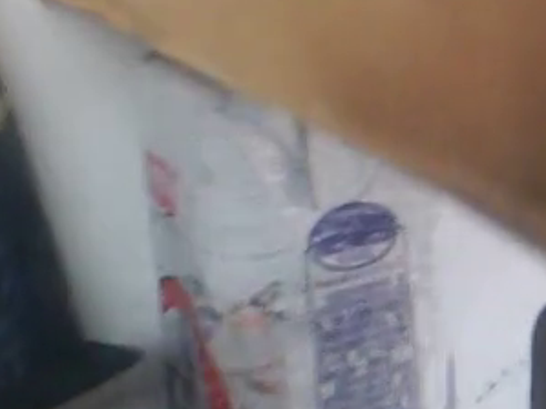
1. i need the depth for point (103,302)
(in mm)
About 176 millimeters.
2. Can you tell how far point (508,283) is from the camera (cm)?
About 22.2 centimeters.
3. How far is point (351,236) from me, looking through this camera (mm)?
About 144 millimeters.
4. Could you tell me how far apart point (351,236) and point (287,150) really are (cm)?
About 1.9 centimeters.
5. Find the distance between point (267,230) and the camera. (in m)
About 0.139 meters.
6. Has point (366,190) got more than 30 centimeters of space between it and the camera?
No.
